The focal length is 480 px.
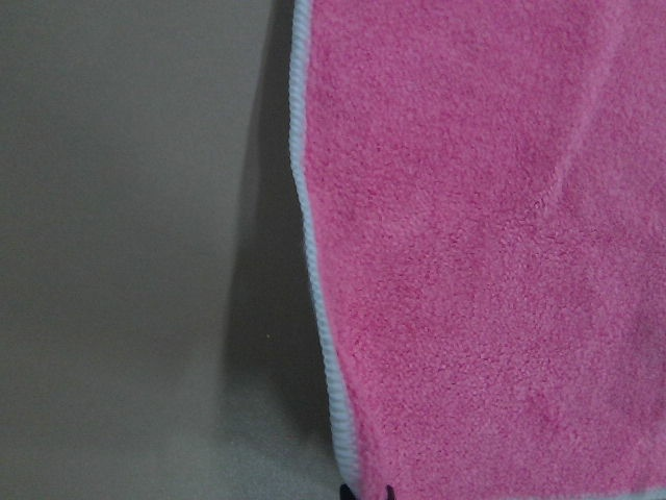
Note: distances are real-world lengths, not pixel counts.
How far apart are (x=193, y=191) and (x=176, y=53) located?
4.2 cm

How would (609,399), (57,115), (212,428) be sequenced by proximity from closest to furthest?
(57,115), (212,428), (609,399)

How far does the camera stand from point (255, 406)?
167mm

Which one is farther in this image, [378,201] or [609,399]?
[609,399]

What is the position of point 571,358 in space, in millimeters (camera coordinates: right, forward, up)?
(103, 209, -46)

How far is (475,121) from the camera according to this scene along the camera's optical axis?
184 millimetres

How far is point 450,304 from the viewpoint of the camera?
0.611ft

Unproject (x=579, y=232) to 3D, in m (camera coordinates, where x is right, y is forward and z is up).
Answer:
(0.105, 0.205, 0.008)

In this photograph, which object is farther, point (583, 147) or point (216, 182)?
point (583, 147)

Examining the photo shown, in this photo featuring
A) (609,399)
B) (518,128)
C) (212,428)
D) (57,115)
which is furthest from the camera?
(609,399)

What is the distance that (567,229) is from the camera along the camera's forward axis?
0.203m

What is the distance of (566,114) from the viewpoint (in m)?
0.196

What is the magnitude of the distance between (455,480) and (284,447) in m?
0.075

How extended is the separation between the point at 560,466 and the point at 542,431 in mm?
21

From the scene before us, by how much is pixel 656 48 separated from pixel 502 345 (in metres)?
0.149

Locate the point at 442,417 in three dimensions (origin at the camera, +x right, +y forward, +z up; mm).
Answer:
(43, 190, -65)

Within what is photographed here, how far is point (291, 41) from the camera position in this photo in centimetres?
15.9

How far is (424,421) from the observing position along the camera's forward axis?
18.7 centimetres

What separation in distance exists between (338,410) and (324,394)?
0.62 inches

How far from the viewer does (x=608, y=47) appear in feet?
0.661

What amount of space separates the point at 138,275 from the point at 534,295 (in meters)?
0.152

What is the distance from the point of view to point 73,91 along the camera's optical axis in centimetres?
14.0
